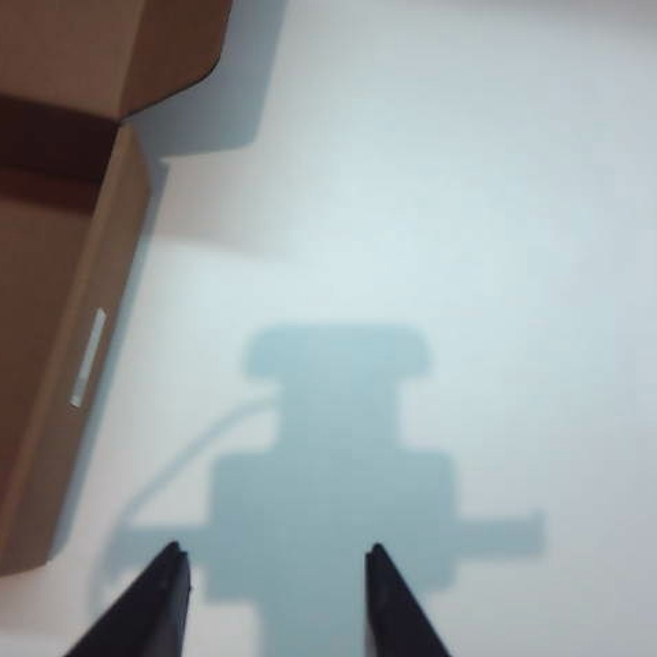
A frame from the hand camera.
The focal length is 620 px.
1. How far is the box at (x=17, y=344) from the end effector fingertips (centimeters)?
25.2
